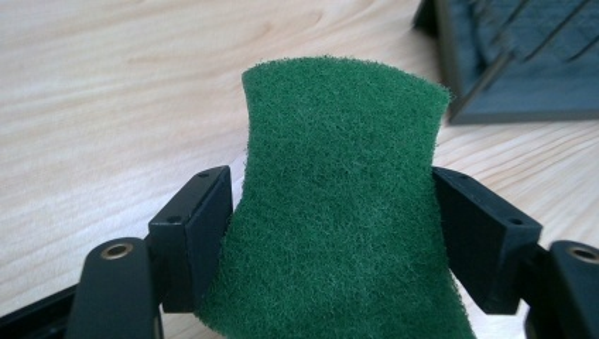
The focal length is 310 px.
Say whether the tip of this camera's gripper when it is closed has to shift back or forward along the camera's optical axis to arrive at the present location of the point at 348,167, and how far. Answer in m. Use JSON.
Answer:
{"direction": "back", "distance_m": 0.029}

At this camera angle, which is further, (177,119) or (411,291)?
(177,119)

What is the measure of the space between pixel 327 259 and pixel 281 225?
0.049 ft

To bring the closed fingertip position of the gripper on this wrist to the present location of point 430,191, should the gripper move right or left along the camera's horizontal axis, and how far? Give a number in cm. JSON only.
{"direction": "right", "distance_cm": 2.8}

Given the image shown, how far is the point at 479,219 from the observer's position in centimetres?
7.3

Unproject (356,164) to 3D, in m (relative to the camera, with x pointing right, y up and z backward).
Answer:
(0.016, 0.001, -0.084)

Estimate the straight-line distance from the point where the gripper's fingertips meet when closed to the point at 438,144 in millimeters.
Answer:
107

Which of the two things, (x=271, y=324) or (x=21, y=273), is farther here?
(x=21, y=273)

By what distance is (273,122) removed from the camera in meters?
0.09

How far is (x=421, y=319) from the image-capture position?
7.7 centimetres

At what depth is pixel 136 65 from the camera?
0.638ft

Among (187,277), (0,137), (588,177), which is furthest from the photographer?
(588,177)

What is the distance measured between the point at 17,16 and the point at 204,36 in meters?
0.12

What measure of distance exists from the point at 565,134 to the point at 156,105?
10.27 inches

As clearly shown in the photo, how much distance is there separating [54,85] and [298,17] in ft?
0.55

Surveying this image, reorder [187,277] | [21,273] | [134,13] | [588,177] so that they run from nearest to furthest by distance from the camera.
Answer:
[187,277], [21,273], [588,177], [134,13]

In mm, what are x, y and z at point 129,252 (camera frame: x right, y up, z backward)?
(-35, -17, -63)

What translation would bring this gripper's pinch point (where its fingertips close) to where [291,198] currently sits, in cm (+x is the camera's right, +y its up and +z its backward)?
(-1.2, 0.0, 2.9)

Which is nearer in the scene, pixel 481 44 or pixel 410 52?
pixel 481 44

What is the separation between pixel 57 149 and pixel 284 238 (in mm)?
153

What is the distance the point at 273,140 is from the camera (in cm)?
8.8

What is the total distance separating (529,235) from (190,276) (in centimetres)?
7.5

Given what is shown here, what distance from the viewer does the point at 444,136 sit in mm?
190

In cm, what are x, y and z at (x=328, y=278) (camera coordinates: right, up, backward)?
(0.7, -2.8, -7.8)

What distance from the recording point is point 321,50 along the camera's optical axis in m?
0.22

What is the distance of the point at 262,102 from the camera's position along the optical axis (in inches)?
3.65

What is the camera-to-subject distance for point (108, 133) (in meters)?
0.17
